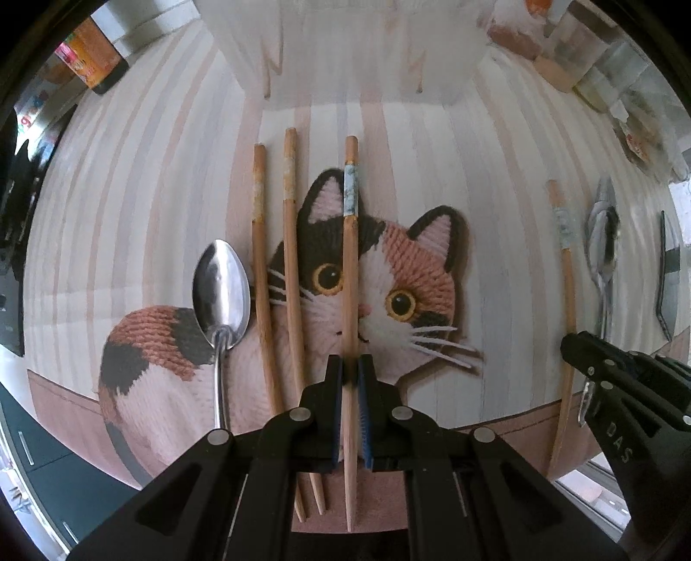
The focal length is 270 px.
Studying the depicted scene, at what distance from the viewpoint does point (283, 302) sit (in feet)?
0.421

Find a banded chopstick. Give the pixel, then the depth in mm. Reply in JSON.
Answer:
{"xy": [350, 267], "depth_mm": 125}

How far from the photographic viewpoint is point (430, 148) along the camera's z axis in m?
0.134

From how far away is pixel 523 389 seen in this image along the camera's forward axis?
0.392 feet

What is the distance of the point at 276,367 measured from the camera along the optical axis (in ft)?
0.413

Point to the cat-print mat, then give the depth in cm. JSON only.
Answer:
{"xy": [415, 267], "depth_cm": 12.8}

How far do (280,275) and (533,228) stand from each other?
0.489 feet

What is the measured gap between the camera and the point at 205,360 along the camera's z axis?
0.129 meters

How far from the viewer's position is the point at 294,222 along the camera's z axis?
0.128 m

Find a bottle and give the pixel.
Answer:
(97, 61)

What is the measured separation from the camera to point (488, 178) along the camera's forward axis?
0.132 m

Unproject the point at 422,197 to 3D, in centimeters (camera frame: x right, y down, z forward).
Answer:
(4.1, -5.0, 13.0)

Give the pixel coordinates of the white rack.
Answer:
(346, 51)

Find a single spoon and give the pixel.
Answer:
(220,294)

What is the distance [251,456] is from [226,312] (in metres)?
0.079

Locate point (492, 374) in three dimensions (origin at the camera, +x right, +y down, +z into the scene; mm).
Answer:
(79, 45, 121)

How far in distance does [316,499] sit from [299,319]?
0.112 m

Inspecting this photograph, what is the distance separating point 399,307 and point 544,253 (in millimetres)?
99

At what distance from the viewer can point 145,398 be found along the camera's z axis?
126mm
